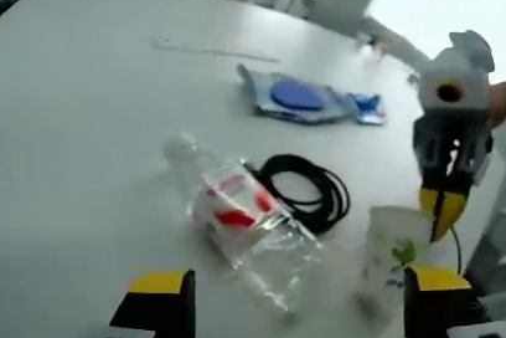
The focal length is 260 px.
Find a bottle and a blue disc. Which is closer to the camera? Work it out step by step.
Bottle: pixel (247, 225), depth ≈ 17.6 cm
Blue disc: pixel (290, 95), depth ≈ 44.1 cm
Depths: 17.6 < 44.1
Closer to the camera: bottle
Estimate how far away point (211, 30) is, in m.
0.57
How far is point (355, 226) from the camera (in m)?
0.30
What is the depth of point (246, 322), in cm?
17.0
